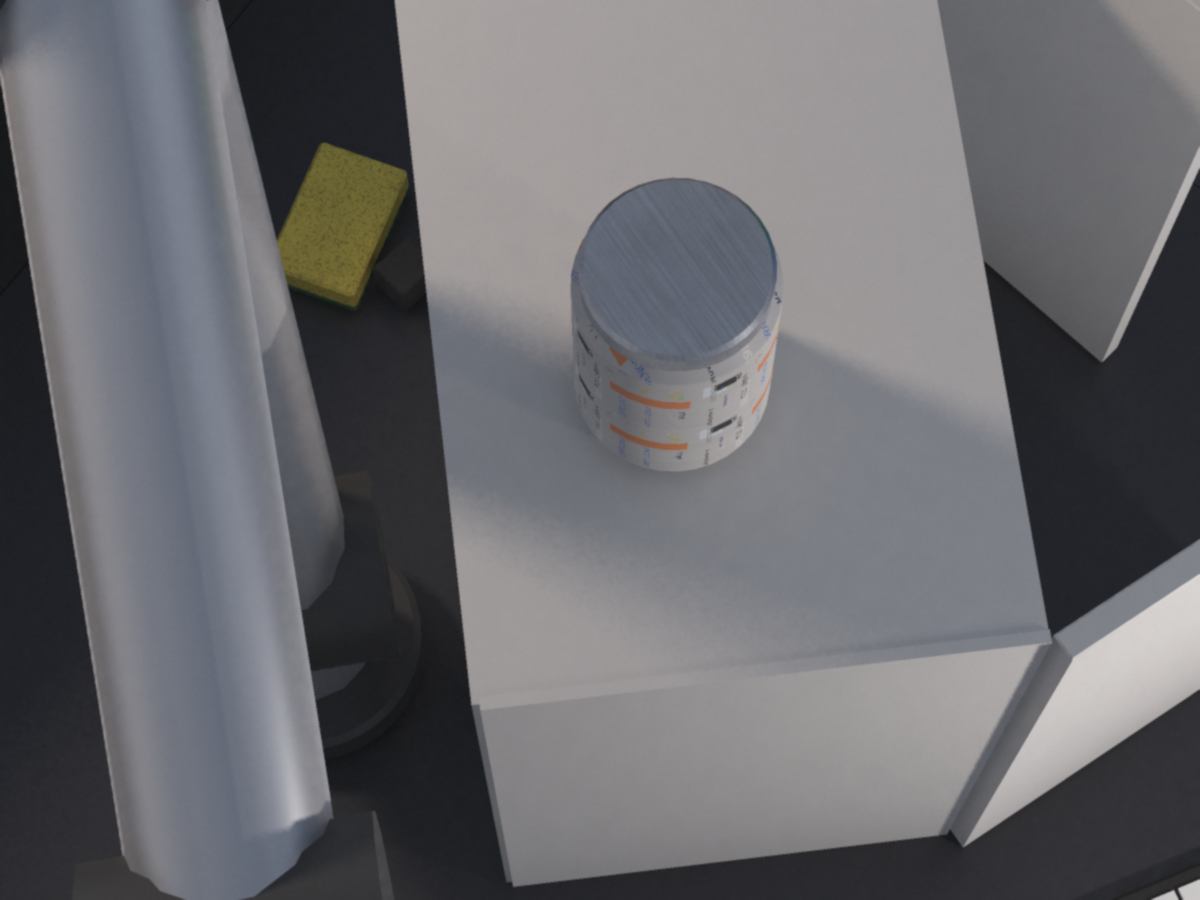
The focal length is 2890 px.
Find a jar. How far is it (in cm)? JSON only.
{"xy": [675, 323], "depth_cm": 117.2}
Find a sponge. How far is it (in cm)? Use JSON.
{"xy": [340, 225], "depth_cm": 177.0}
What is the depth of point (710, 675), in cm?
126.5
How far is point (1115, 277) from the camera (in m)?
1.659
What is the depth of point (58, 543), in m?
1.733
